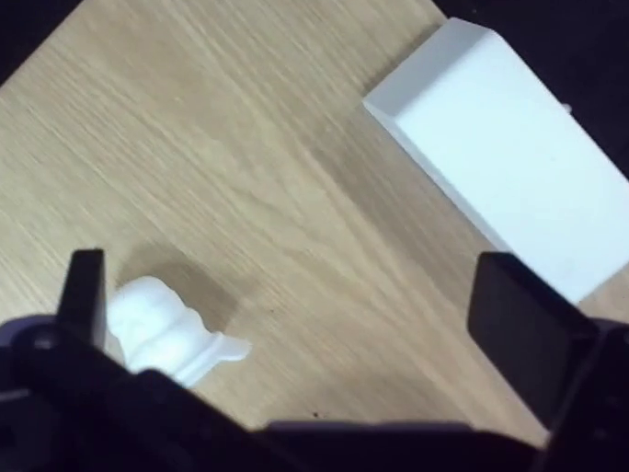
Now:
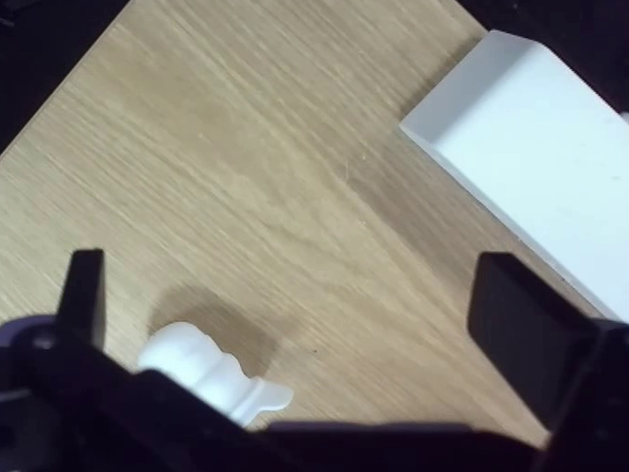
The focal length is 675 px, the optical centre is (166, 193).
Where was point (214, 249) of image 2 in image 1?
[183, 209]
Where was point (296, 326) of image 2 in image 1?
[256, 286]
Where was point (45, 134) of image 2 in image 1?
[28, 88]
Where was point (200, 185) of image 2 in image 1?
[173, 146]
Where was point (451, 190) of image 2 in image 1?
[406, 166]
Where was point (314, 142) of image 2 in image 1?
[283, 112]
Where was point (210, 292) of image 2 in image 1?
[176, 249]
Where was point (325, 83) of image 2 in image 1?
[297, 57]
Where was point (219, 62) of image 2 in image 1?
[199, 29]
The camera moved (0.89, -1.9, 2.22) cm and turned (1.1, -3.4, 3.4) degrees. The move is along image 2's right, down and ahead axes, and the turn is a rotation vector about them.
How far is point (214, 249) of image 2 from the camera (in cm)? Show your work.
In image 1: (183, 209)
Lens distortion: small
Corrected for the turn = (183, 209) rotated by (-1.1, 3.4, -3.4) degrees = (224, 220)
Disparity in y = 220 - 249 = -29 px
Pixels from centre = 220 - 193 = 27 px
Depth = (focal length × move down - pixels from centre × move ahead) / disparity = (675 × (-1.9) - 27 × 2.22) / (-29) = (-1282.5 - 59.94) / (-29) = -1342.44 / (-29) = 46.3 cm
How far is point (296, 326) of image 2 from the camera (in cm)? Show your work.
In image 1: (256, 286)
Lens distortion: small
Corrected for the turn = (256, 286) rotated by (-1.1, 3.4, -3.4) degrees = (303, 293)
Disparity in y = 293 - 326 = -33 px
Pixels from centre = 293 - 193 = 100 px
Depth = (focal length × move down - pixels from centre × move ahead) / disparity = (675 × (-1.9) - 100 × 2.22) / (-33) = (-1282.5 - 222) / (-33) = -1504.5 / (-33) = 45.6 cm
